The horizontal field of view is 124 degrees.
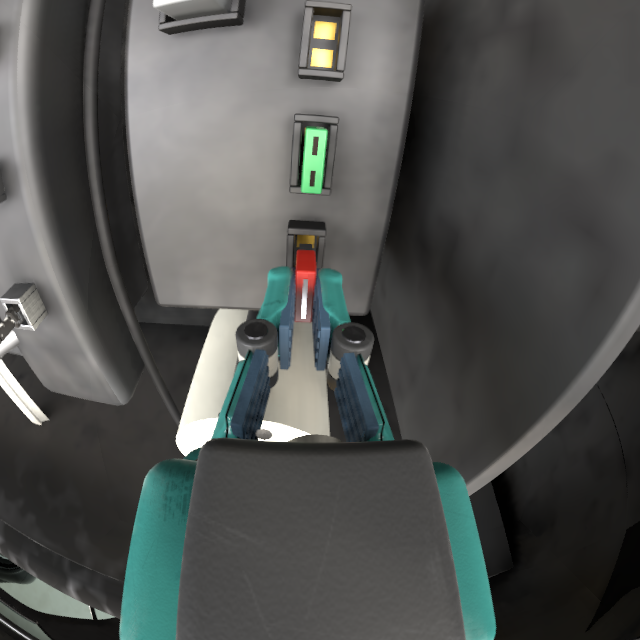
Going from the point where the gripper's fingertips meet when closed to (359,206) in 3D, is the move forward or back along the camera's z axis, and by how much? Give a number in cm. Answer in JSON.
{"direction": "forward", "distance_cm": 2.2}

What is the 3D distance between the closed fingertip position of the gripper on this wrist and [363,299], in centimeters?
7.4

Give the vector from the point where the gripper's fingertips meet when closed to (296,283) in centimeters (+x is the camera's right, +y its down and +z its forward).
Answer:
(-0.3, -1.0, -0.6)

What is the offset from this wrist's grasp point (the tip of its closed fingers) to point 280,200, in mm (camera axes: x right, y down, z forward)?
(-15, -60, 18)

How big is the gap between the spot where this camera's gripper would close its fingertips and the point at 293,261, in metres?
0.05

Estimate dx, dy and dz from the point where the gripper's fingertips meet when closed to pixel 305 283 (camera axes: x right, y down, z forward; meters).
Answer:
(0.001, -0.009, -0.007)

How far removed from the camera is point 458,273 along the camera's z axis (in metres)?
0.16

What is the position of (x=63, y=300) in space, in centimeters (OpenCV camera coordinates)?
(-23.6, -1.8, 20.0)

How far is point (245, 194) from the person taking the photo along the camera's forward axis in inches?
5.92

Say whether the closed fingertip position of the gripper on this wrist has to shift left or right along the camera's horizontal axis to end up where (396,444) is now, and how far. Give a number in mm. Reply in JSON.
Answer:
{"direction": "right", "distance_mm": 18}

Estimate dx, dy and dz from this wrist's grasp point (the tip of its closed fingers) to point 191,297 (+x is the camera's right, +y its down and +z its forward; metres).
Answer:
(-0.082, -0.009, 0.057)

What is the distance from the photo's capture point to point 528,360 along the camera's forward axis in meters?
0.10

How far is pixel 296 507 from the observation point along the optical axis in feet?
0.09

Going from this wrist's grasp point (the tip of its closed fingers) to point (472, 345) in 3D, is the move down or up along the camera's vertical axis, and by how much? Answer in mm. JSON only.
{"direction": "down", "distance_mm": 20}

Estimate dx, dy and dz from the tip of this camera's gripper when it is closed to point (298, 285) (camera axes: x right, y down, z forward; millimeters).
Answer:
(-2, -9, -6)

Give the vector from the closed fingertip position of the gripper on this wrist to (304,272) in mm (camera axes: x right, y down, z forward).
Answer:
(1, -14, -10)

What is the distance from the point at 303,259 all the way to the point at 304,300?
0.75 inches

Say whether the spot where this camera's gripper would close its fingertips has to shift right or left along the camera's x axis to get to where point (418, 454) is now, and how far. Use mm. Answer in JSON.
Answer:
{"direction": "right", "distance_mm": 20}
